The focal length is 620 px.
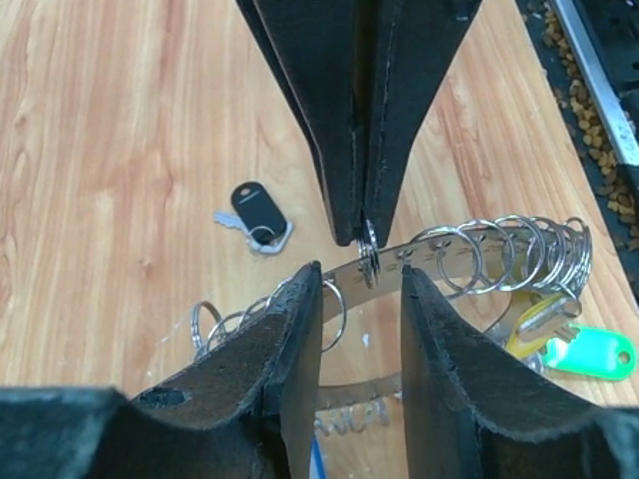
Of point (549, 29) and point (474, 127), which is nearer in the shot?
point (474, 127)

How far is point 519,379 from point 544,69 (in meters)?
0.361

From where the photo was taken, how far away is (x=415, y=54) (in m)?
0.117

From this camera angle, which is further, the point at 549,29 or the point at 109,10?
the point at 109,10

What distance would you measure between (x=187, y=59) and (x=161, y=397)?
0.419 meters

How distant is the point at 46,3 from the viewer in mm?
534

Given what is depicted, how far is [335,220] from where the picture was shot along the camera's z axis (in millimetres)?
157

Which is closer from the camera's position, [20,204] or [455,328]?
[455,328]

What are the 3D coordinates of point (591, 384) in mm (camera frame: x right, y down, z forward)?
(129, 69, 287)

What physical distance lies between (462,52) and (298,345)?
34.5cm

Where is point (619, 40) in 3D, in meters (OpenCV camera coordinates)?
(0.188, -0.124, 0.365)

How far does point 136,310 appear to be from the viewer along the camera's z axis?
0.368 meters

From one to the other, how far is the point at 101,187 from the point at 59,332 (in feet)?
0.328

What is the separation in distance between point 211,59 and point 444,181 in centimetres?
20.5

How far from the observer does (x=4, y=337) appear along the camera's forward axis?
1.249 feet

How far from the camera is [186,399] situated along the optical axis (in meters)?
0.074

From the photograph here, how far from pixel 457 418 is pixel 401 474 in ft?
0.788

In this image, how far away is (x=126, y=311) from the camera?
14.51 inches

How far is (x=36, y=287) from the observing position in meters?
0.393

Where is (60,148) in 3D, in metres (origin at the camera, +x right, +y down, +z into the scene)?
(-0.181, -0.064, 0.446)

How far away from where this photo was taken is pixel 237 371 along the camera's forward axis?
0.284 feet

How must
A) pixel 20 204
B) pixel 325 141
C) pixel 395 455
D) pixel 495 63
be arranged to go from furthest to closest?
pixel 20 204 → pixel 495 63 → pixel 395 455 → pixel 325 141

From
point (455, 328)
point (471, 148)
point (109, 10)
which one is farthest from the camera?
point (109, 10)
